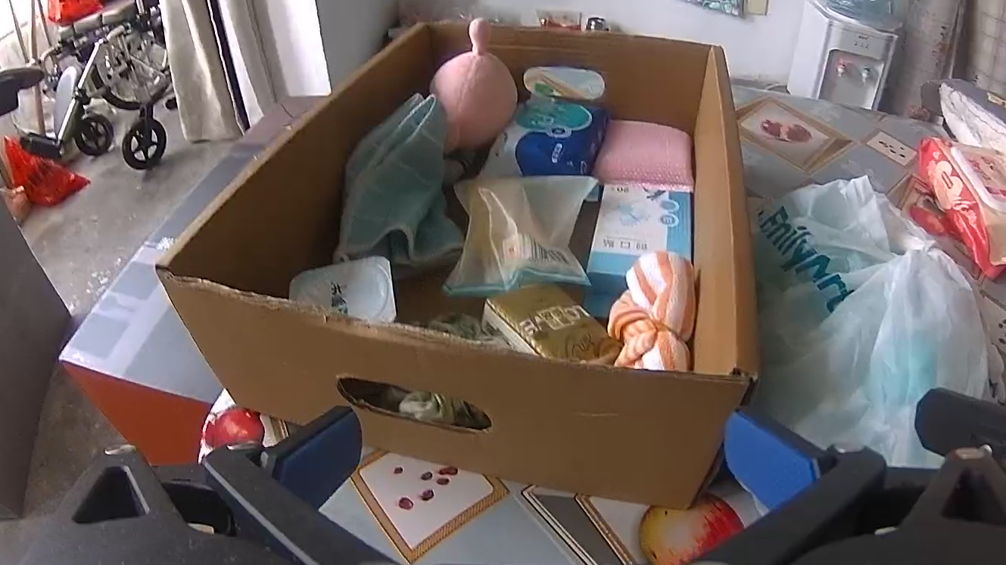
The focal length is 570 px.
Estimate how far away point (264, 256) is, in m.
0.347
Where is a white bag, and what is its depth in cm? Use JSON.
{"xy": [872, 322], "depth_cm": 28.4}
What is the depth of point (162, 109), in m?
1.752
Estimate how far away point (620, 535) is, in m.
0.285
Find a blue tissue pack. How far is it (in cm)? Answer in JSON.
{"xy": [552, 138], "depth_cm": 47.9}
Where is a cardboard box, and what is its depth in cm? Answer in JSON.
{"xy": [628, 434], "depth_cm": 25.1}
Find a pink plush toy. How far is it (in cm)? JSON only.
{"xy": [472, 86], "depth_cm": 46.9}
